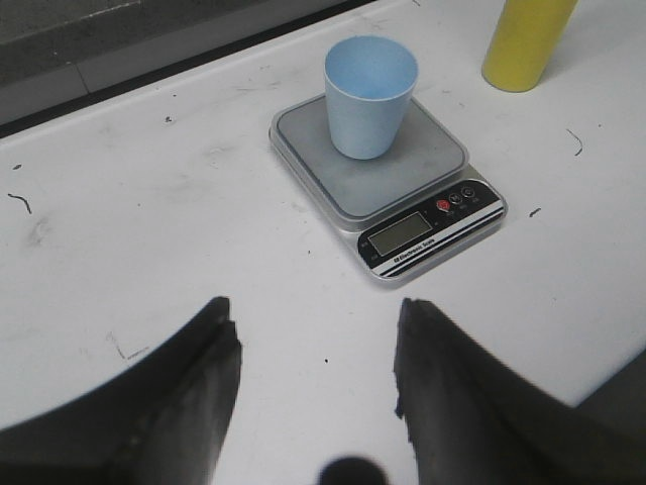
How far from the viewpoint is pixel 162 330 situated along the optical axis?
387 mm

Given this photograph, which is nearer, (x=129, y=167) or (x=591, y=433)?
(x=591, y=433)

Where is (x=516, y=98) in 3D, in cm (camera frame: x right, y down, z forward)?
(21.2, -13.3, 54.8)

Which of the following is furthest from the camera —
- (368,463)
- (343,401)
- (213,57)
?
(213,57)

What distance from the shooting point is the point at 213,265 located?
0.421 meters

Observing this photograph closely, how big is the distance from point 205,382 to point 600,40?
0.675m

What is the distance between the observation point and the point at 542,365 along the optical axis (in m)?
0.380

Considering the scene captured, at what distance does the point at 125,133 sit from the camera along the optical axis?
501 mm

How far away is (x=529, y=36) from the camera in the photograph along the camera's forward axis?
1.618ft

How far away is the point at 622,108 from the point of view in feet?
1.781

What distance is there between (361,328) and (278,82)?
298mm

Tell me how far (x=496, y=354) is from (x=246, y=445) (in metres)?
0.197

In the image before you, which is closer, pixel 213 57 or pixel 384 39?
pixel 384 39

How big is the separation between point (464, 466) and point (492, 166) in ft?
1.452

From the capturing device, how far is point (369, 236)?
1.362ft

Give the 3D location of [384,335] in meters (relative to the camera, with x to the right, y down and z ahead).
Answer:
(0.047, 0.091, 0.390)

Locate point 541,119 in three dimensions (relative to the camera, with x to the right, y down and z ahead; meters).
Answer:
(0.231, -0.106, 0.529)

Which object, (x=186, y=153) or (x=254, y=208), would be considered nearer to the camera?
(x=254, y=208)

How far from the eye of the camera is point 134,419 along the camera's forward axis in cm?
6.9

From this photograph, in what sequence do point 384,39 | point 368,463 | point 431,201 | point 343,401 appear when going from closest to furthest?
point 368,463 < point 343,401 < point 384,39 < point 431,201

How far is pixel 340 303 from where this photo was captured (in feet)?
1.326

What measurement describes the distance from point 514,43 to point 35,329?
507 millimetres

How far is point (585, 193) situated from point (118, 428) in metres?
0.497
